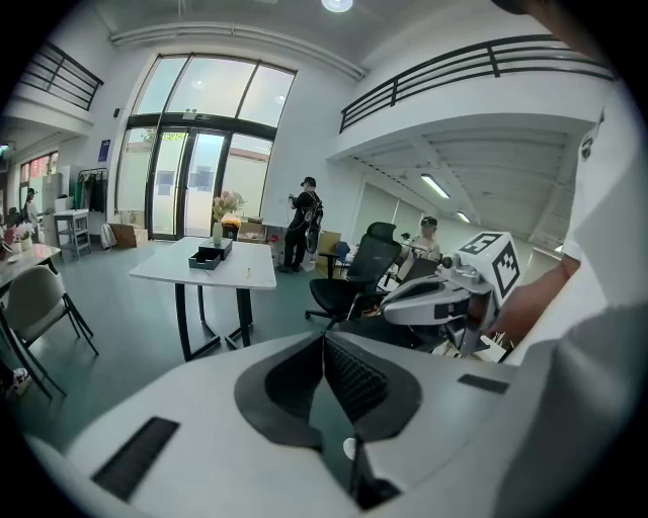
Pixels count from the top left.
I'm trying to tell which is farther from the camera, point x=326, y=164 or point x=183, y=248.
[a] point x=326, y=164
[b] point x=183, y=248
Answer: a
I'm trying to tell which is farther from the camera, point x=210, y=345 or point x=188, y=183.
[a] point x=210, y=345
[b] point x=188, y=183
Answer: b
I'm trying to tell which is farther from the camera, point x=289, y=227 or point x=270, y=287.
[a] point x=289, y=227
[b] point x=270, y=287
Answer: a
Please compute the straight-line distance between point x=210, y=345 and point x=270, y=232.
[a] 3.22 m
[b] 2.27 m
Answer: b
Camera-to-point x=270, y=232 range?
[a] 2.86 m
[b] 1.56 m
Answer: a
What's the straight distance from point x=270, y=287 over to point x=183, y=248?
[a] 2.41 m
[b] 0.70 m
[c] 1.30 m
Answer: b
